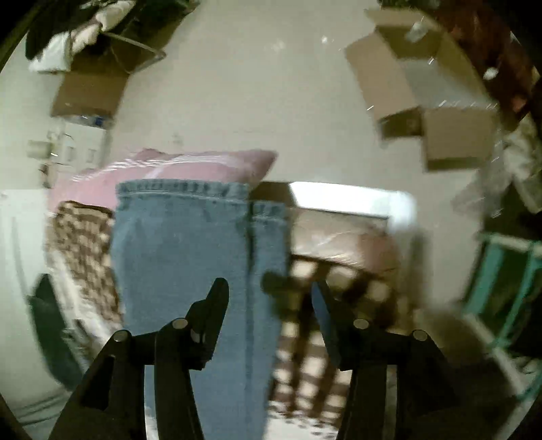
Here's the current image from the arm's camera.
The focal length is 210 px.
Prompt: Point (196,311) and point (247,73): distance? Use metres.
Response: 0.851 metres

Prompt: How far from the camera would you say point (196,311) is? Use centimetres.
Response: 8.2 centimetres

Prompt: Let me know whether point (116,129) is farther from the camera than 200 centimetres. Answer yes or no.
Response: no

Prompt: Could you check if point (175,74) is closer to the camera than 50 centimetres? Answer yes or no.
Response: no

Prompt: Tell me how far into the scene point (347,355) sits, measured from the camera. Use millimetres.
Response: 60 millimetres

